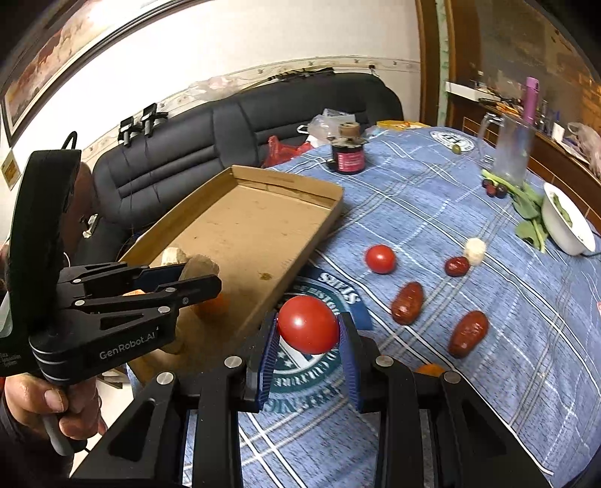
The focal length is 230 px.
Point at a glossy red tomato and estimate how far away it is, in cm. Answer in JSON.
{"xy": [308, 325], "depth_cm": 10.4}
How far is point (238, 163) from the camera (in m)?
1.024
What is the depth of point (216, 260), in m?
0.262
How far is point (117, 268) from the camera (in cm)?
14.3
